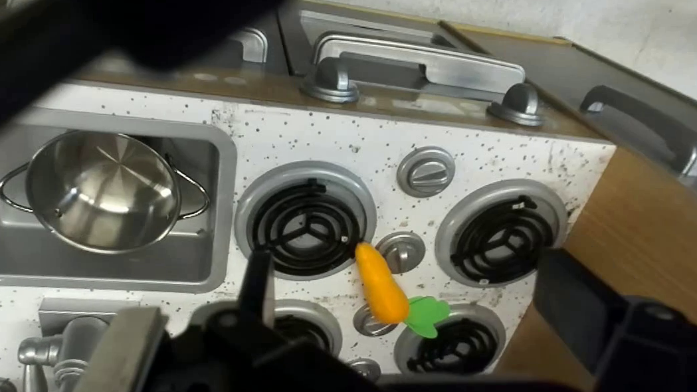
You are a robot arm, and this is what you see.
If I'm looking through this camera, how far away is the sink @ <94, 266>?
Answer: 18.5 inches
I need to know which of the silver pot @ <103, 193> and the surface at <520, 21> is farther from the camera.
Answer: the surface at <520, 21>
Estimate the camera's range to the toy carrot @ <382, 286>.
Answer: 18.1 inches
